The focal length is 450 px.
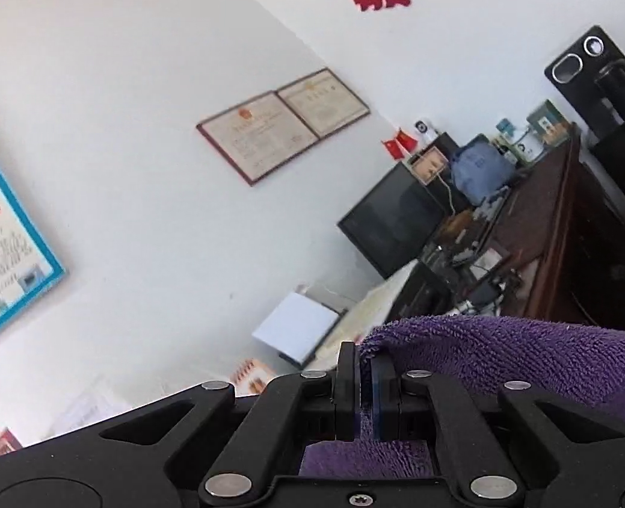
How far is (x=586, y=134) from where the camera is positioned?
145.1 centimetres

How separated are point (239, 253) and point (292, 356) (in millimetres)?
389

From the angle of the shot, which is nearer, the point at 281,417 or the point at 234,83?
the point at 281,417

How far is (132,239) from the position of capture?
49.91 inches

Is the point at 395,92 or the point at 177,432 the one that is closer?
the point at 177,432

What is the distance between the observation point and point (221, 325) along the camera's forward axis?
1.271 metres

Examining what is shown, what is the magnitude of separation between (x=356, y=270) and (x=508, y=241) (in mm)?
611

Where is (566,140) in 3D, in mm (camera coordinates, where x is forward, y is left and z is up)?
(1371, -889, 404)

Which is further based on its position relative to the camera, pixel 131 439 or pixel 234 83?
pixel 234 83

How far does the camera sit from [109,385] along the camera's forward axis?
871 millimetres

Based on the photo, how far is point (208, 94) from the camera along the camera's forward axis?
5.424 feet

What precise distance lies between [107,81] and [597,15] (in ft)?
5.965

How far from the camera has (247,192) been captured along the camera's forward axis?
153.2 centimetres

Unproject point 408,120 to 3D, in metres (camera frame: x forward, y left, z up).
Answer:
(2.010, -0.442, 0.625)

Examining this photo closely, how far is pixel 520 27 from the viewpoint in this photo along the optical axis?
57.12 inches

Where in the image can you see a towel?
(523, 354)

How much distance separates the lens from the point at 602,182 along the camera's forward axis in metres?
1.517

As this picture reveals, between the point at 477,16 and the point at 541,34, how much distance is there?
27.2 cm
